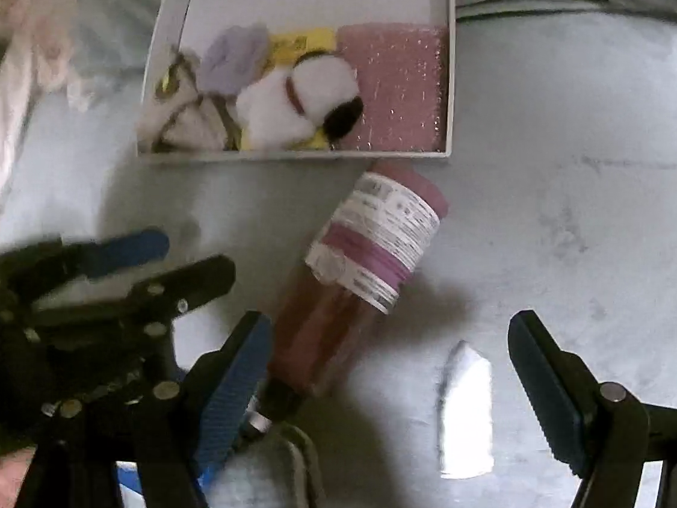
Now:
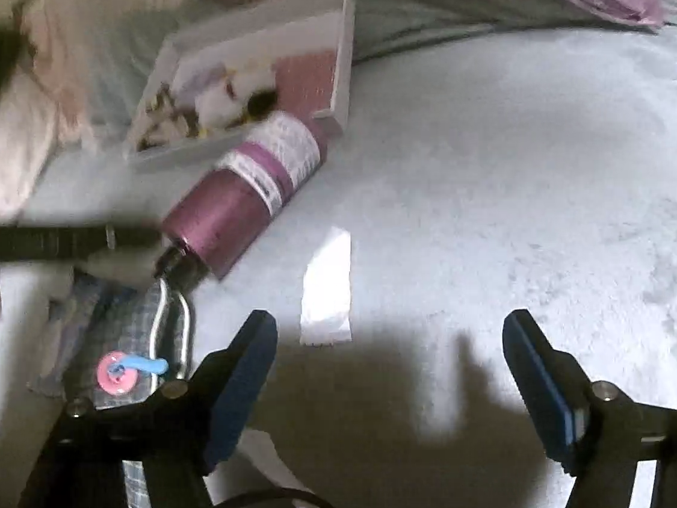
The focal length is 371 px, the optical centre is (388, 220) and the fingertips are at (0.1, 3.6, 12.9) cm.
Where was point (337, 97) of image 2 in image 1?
[450, 132]
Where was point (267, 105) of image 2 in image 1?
[348, 122]
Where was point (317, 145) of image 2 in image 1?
[438, 221]
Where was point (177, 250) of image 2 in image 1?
[285, 384]
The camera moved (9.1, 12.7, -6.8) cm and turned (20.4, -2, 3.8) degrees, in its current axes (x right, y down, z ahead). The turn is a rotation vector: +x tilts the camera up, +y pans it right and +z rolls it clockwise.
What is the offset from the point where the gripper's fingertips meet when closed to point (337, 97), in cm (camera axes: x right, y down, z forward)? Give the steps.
Same point in image 1: (450, 132)
Lens distortion: small
With the camera's turn undone = (450, 132) rotated by (-20.4, 2, -3.8) degrees = (461, 261)
Parallax in y = 261 - 97 = 164 px
Pixels from centre = 261 - 220 = 41 px
Depth = (focal length × move down - pixels from centre × move ahead) / parallax = (371 × 12.7 - 41 × (-6.8)) / 164 = (4711.7 - (-278.8)) / 164 = 4990.5 / 164 = 30.4 cm
Right of the camera ≈ -4.4 cm
Down from the camera ≈ -10.6 cm
From the fingertips = (right, down, depth) - fingertips = (-4.4, -10.6, 30.4) - (0.1, 3.6, 12.9) = (-4.5, -14.2, 17.5) cm
If I closed now, would that point be between the fingertips? no
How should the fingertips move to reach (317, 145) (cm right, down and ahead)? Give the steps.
Same point in image 1: (438, 221)
Lens distortion: small
With the camera's turn undone = (438, 221) rotated by (-20.4, 2, -3.8) degrees = (460, 355)
Parallax in y = 355 - 145 = 210 px
Pixels from centre = 355 - 220 = 135 px
Depth = (focal length × move down - pixels from centre × move ahead) / parallax = (371 × 12.7 - 135 × (-6.8)) / 210 = (4711.7 - (-918)) / 210 = 5629.7 / 210 = 26.8 cm
Right of the camera ≈ -5.3 cm
Down from the camera ≈ -5.6 cm
From the fingertips = (right, down, depth) - fingertips = (-5.3, -5.6, 26.8) - (0.1, 3.6, 12.9) = (-5.4, -9.2, 13.9) cm
If I closed now, would that point be between the fingertips? no
